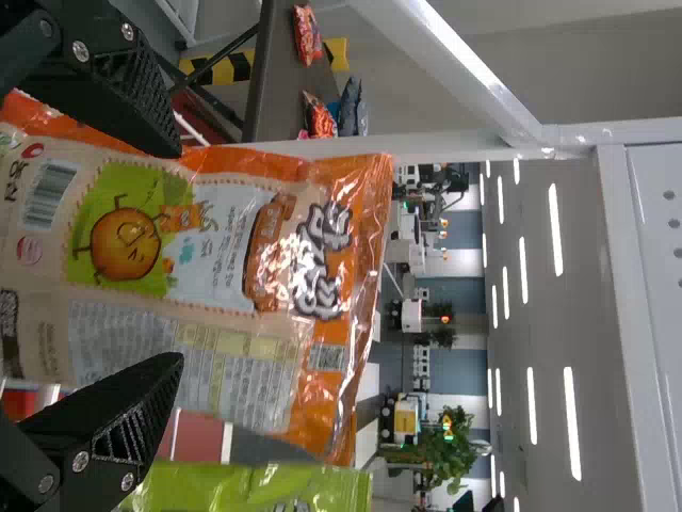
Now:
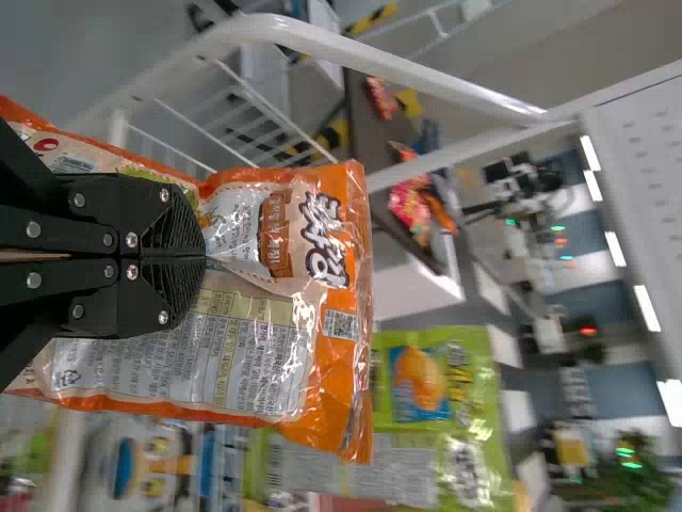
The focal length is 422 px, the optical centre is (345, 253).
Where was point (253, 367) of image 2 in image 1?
moved
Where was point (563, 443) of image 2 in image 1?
[400, 413]
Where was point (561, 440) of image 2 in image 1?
[399, 410]
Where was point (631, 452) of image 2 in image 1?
[450, 426]
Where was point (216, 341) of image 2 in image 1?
moved
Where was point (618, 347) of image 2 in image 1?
[465, 335]
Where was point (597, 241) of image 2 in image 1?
[473, 239]
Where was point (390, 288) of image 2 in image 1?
hidden
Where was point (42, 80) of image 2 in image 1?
out of view
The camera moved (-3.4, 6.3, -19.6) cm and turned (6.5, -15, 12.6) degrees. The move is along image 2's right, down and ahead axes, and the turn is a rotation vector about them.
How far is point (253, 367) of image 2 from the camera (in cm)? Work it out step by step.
Match in image 1: it moved, so can't triangulate
Estimated depth: about 18.4 cm
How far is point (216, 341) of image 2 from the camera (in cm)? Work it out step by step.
Match in image 1: it moved, so can't triangulate
Estimated depth: about 18.6 cm
